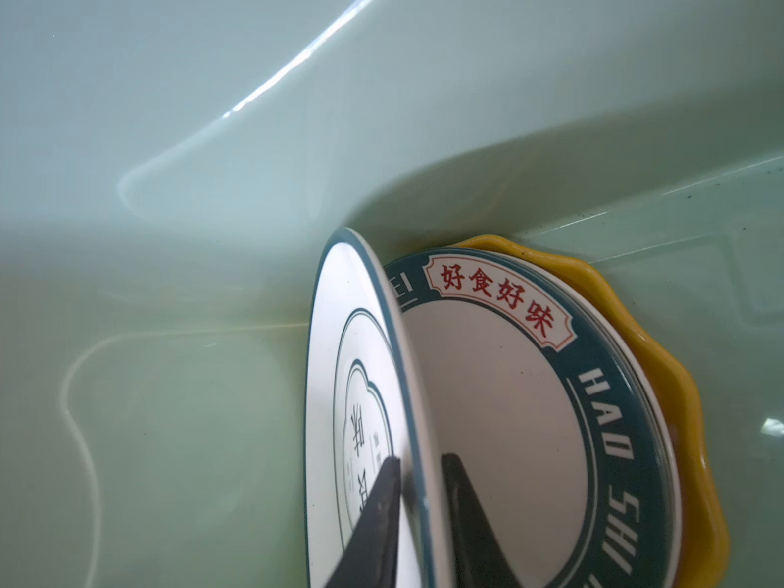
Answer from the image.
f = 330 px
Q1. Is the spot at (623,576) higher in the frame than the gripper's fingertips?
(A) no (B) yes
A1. (A) no

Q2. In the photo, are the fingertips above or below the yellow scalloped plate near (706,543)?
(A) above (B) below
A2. (A) above

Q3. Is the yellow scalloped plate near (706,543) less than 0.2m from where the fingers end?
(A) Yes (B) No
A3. (A) Yes

